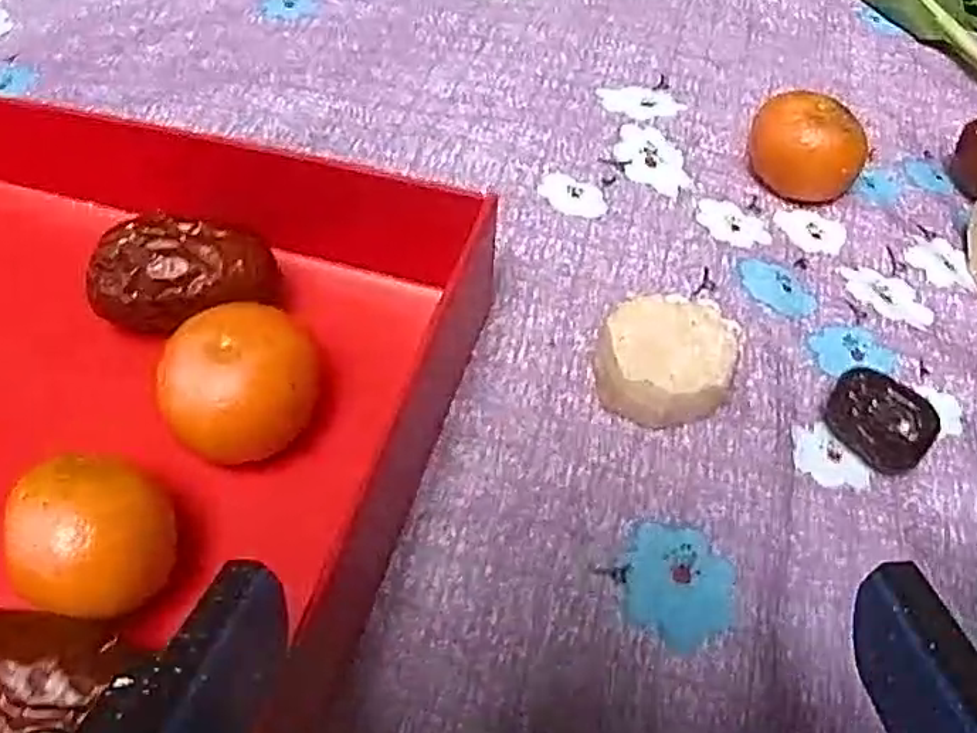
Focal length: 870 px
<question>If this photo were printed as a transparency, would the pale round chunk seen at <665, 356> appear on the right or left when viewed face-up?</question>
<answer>right</answer>
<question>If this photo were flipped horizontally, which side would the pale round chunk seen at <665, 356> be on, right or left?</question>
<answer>left</answer>
